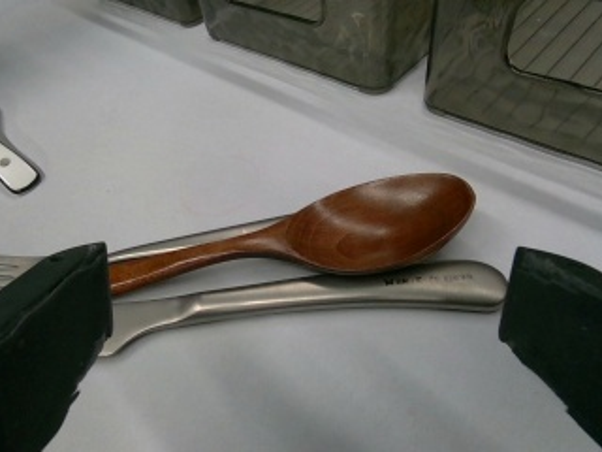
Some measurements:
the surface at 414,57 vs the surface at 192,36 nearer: The surface at 414,57.
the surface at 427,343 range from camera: 0.13 m.
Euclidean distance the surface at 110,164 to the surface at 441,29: 0.17 m.
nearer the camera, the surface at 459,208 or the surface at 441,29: The surface at 459,208.
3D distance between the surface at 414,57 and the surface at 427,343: 0.16 m.
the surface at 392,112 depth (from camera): 0.21 m.
